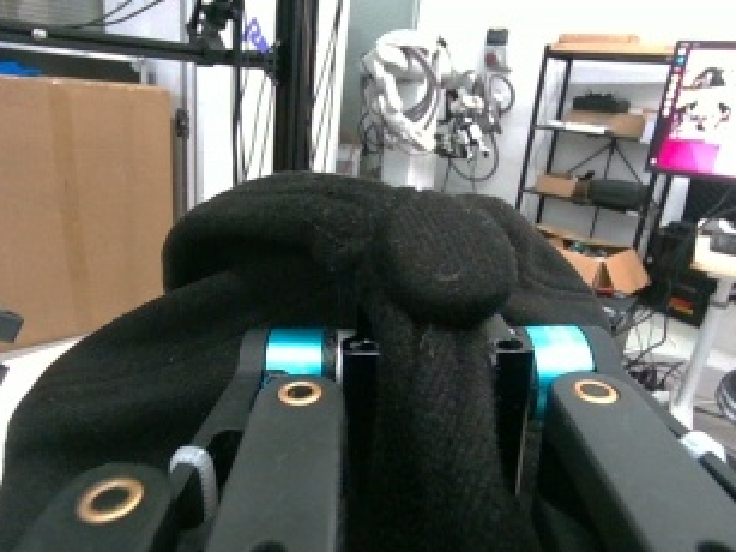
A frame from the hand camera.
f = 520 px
Q: Please compute the straight-line distance between the cardboard sheet at pixel column 32, row 210 and the spot at column 411, row 51.
A: Straight line: 2.05 m.
Q: Checking: how far is the cardboard sheet at pixel column 32, row 210 from my camera right now?
A: Roughly 1.56 m.
Q: Distance of the spot at column 624, row 150 from camera < 4 m? Return a boolean.
A: true
Q: If you stretched a string from the spot at column 382, row 361 straight to the spot at column 545, row 181, how long would it be?
A: It's about 3.26 m.
